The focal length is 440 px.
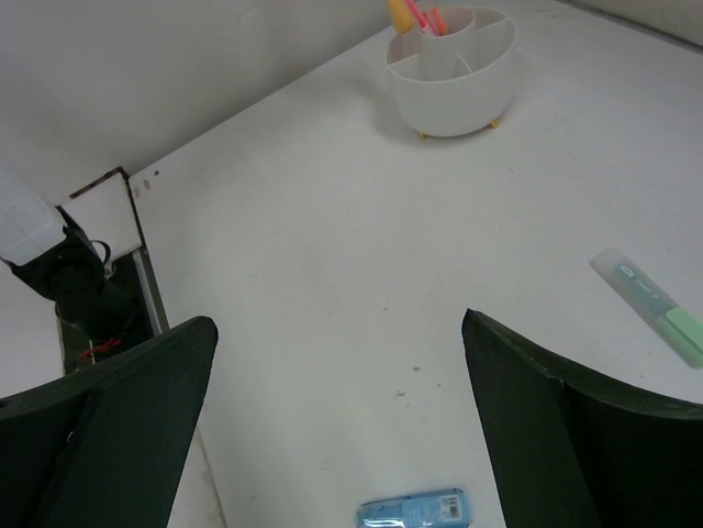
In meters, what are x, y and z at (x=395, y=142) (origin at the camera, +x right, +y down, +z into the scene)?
(0.055, -0.161, 0.564)

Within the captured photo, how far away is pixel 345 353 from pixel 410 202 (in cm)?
19.1

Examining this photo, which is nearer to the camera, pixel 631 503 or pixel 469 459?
pixel 631 503

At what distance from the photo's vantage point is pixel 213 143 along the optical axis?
2.226ft

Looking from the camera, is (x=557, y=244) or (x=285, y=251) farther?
(x=285, y=251)

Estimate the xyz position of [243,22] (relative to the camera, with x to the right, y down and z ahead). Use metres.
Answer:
(-0.167, -0.368, 0.650)

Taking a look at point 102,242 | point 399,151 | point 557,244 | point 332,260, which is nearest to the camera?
point 557,244

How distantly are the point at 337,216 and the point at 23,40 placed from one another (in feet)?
1.503

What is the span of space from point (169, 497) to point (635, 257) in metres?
0.418

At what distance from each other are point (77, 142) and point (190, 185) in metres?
0.191

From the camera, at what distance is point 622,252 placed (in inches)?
15.61

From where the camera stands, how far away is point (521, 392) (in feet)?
0.322

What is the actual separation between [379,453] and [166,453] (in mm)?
278

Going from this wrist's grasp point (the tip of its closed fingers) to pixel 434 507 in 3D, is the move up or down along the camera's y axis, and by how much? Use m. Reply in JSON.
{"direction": "down", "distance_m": 0.157}

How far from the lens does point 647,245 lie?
0.393 meters

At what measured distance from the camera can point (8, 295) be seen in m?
0.608

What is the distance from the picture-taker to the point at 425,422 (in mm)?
362

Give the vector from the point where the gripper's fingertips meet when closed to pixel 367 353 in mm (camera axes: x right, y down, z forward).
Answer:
(18, 63, 262)

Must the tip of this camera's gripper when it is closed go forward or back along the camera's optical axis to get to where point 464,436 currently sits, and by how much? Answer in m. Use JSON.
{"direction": "forward", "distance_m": 0.199}

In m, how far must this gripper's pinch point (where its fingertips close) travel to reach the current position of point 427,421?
0.249

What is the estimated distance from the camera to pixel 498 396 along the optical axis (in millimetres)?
114

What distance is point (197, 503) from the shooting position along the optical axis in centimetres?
37.6

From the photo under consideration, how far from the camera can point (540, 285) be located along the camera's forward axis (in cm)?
40.1

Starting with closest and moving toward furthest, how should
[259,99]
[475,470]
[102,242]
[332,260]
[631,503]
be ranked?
1. [631,503]
2. [475,470]
3. [332,260]
4. [102,242]
5. [259,99]

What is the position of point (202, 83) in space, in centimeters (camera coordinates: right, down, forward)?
(-23.7, -28.9, 67.8)

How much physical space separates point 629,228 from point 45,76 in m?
0.732
